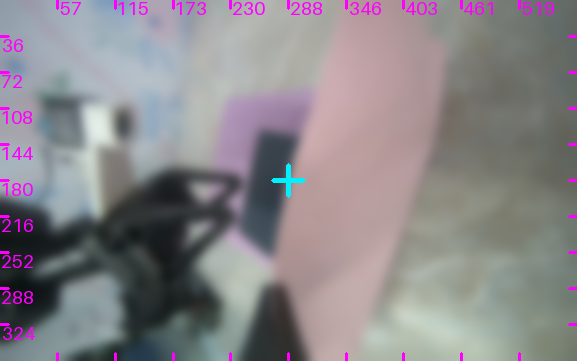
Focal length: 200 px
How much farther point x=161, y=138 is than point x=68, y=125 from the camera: 51.5 centimeters.
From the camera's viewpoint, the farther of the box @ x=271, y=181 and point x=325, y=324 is the box @ x=271, y=181.
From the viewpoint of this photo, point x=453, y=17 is 18.7 centimeters away.
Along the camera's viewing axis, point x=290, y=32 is 32.8 centimeters out.
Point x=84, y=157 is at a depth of 14.9 centimeters.
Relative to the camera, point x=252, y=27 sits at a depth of 39.7 centimeters.
